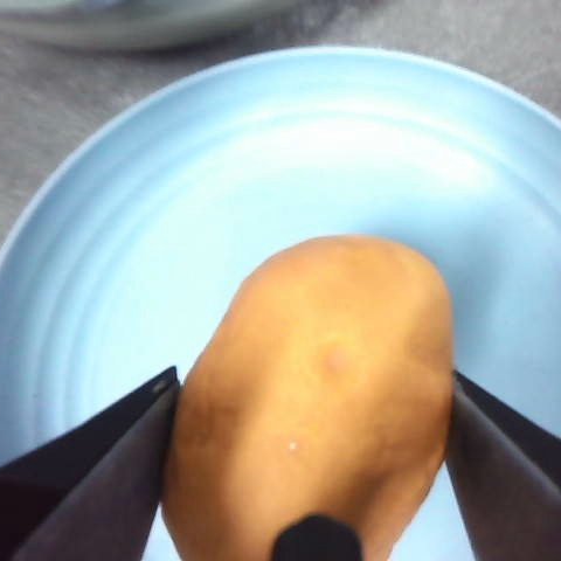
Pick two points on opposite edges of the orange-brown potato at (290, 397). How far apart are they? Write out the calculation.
Actual size ≈ 5.9 cm
Endpoints: (179, 397), (451, 397)
Size in pixels = 451 − 179 = 272 px
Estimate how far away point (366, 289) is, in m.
0.11
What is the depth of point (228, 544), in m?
0.09
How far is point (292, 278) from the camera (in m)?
0.12
